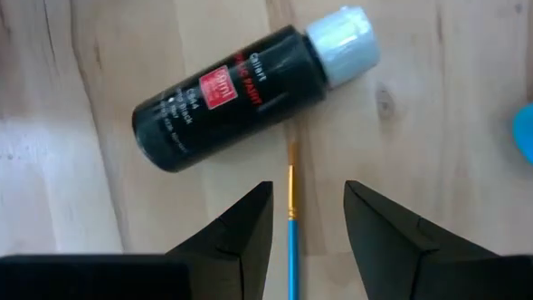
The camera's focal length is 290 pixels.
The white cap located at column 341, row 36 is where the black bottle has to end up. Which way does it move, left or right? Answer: Right.
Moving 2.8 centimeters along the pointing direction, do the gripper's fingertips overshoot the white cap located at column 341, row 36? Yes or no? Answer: Yes.
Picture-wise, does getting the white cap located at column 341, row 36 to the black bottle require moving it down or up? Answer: Down.
